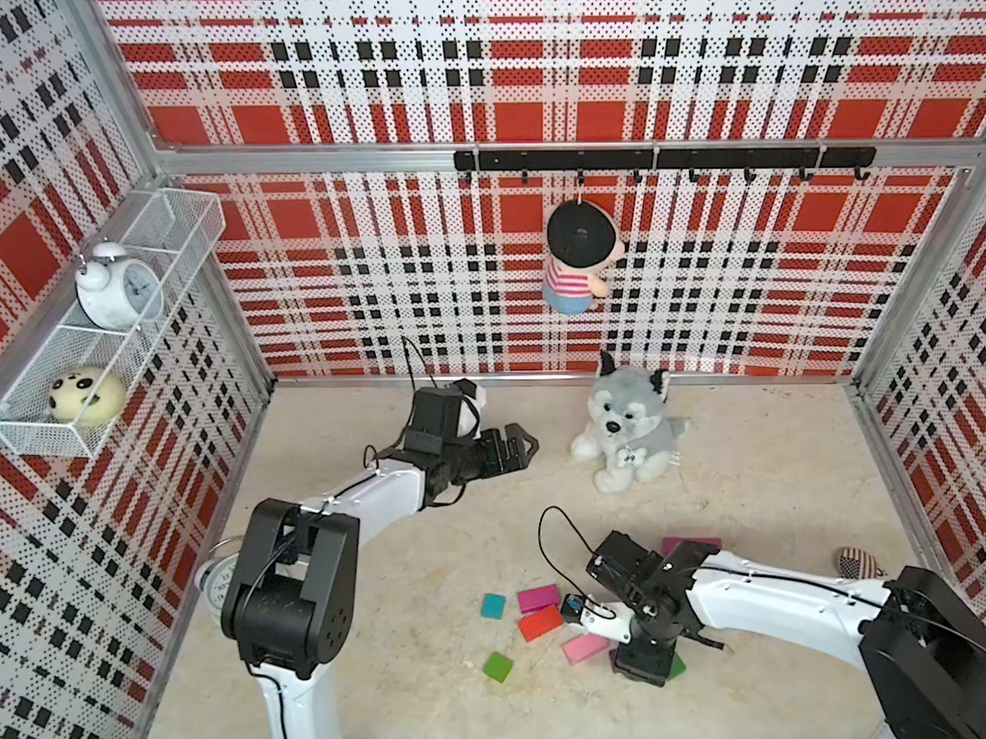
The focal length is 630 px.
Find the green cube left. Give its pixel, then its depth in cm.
(500, 668), 88.4 cm
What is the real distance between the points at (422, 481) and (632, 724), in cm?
43.2
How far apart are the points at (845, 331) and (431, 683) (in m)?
0.965
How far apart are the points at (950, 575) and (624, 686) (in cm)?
58.3
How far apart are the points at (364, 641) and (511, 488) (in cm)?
33.5
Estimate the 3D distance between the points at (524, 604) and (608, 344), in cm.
56.3
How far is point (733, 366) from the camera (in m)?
1.282
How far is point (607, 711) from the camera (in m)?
0.847
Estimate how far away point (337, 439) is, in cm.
115.5
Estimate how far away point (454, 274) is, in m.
1.104
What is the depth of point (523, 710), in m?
0.848
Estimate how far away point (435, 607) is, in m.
0.940
